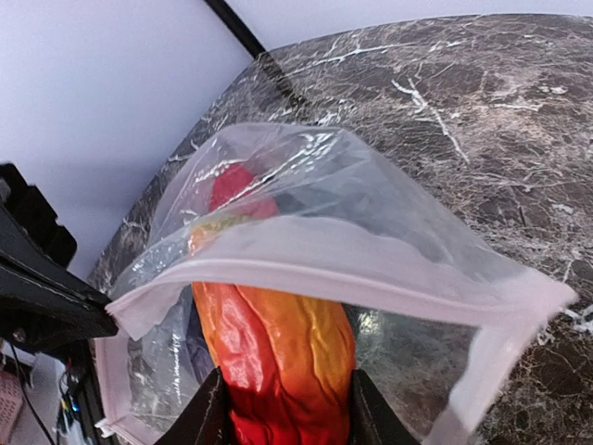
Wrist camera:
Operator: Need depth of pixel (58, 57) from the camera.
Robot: 47.4cm.
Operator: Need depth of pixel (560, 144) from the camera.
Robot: 17.7cm.
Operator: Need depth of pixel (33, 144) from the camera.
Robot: 49.0cm.
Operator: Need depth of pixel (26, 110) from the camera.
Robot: 46.3cm.
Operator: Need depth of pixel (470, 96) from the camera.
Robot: 25.6cm.
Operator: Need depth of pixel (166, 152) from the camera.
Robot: 68.1cm.
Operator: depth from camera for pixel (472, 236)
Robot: 19.1cm.
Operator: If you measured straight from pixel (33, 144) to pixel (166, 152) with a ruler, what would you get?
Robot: 30.6cm.
